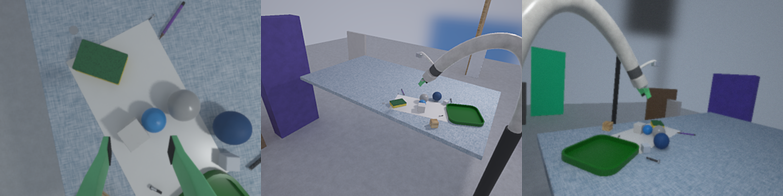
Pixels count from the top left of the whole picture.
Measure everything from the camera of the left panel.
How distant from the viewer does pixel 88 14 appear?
35.3cm

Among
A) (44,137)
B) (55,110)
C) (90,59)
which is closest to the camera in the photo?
(90,59)

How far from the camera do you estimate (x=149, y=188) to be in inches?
13.25

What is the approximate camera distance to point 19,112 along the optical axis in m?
1.080

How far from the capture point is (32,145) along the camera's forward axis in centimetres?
107.3

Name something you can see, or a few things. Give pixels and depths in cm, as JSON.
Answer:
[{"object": "bolt", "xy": [155, 190], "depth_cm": 33.2}, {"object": "ball", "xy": [153, 120], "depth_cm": 29.5}, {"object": "cube", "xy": [229, 161], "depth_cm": 31.5}, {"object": "coin", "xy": [73, 30], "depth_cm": 34.9}, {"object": "pen", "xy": [172, 19], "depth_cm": 34.6}, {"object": "sponge", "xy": [100, 61], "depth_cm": 32.3}]

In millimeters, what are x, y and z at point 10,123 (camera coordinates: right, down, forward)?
(-825, 173, 1076)

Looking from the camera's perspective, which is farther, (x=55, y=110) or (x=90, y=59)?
(x=55, y=110)

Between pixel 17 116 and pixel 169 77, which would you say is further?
pixel 17 116

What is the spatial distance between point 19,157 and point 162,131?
45.14 inches

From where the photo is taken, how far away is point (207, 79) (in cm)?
35.1

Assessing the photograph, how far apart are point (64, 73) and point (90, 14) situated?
14.4 centimetres

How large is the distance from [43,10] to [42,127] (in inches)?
36.46

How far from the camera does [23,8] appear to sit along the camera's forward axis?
1.108m

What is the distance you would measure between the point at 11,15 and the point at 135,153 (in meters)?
1.336

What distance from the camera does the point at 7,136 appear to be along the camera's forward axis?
1.073 meters

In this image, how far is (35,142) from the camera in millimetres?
1074

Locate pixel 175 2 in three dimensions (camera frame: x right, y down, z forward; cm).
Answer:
(10.1, -21.7, 35.7)
